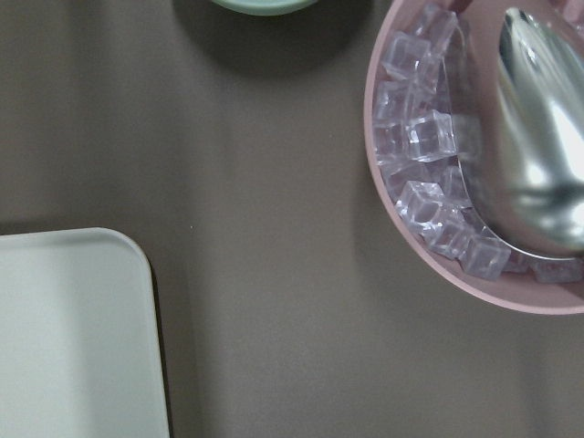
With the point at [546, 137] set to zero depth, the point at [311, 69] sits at 80 mm.
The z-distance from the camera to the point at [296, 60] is 291 mm.
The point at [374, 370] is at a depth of 311 mm.
